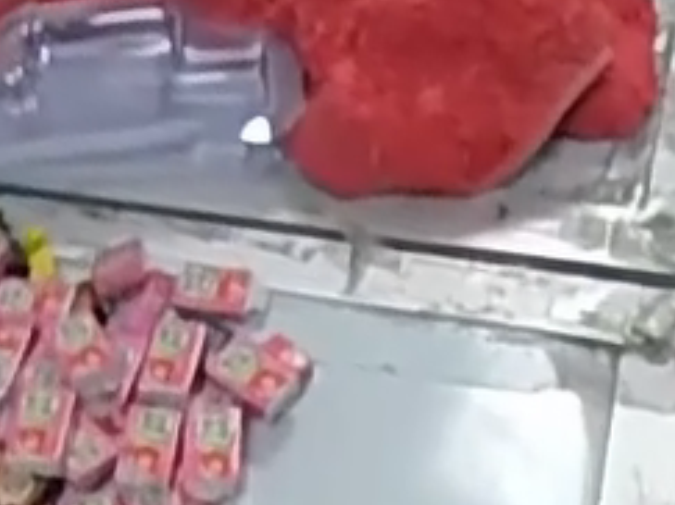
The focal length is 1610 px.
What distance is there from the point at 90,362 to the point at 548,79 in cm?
17.4

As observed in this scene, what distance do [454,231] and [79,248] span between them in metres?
0.128

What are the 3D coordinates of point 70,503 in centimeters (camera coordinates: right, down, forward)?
(-7.8, 7.3, 47.3)

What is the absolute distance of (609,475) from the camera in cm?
47.7

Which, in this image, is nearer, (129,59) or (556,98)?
(556,98)

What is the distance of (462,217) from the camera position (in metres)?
0.537

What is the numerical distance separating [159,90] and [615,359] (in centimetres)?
18.9

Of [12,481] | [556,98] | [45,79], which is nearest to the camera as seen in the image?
[12,481]

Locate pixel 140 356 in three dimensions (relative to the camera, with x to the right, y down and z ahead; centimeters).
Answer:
(-6.0, 3.2, 49.3)

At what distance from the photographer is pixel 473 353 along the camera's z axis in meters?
0.508

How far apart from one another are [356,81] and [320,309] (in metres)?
0.077

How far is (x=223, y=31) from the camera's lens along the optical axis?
0.571 metres

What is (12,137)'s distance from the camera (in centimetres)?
56.4

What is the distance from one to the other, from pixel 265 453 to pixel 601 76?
168 millimetres

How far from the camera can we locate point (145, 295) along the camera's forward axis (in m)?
0.511

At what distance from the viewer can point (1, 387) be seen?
0.488 meters

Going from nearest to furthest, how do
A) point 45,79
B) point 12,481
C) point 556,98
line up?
point 12,481
point 556,98
point 45,79

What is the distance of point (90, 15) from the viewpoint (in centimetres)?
57.5

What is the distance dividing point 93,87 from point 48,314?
11.1cm

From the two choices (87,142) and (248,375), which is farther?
(87,142)

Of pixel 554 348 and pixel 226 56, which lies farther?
pixel 226 56

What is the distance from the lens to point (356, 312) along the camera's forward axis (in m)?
0.522

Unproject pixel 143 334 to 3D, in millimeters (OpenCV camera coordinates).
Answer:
(-60, 25, 500)
